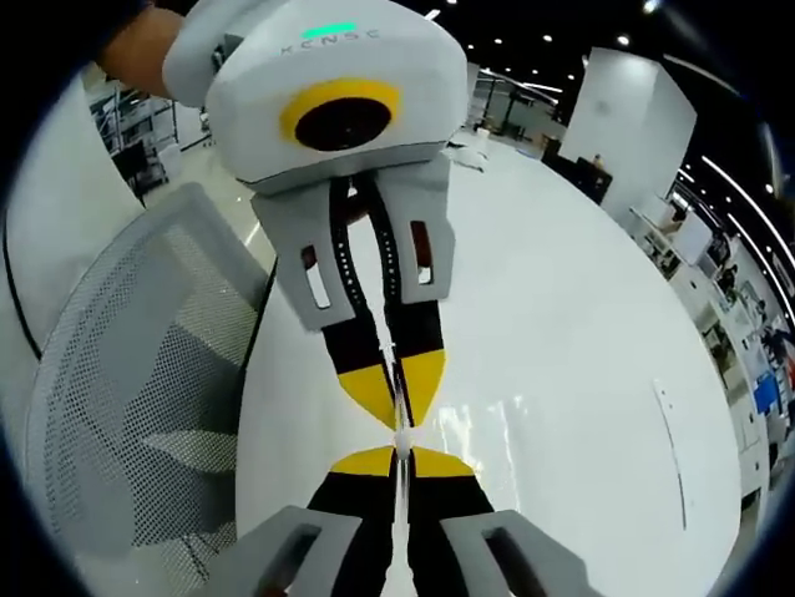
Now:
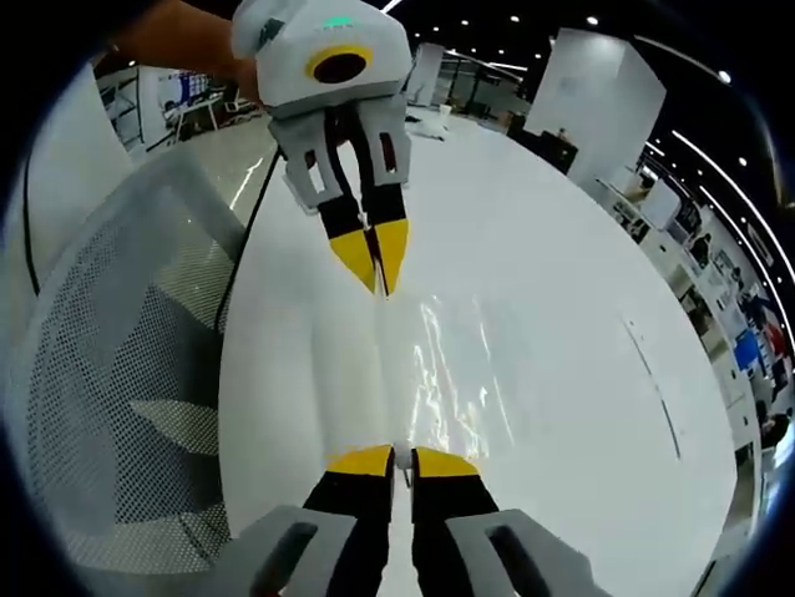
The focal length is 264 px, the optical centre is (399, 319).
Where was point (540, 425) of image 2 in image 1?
[551, 513]
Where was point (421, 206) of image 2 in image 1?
[457, 256]
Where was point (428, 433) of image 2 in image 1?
hidden
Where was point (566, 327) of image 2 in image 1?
[595, 404]
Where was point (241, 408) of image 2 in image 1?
[255, 483]
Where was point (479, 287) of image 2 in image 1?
[512, 362]
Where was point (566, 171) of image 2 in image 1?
[600, 201]
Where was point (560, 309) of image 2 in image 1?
[591, 383]
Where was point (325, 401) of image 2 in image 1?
hidden
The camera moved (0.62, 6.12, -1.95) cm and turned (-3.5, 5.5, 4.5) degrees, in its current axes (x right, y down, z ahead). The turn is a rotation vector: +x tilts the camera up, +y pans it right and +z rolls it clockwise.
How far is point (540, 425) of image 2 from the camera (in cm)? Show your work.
In image 1: (551, 513)
Lens distortion: too large to triangulate
Depth by eye ≈ 21.2 cm
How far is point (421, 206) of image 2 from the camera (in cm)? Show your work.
In image 1: (457, 256)
Lens distortion: too large to triangulate
Depth by eye ≈ 39.9 cm
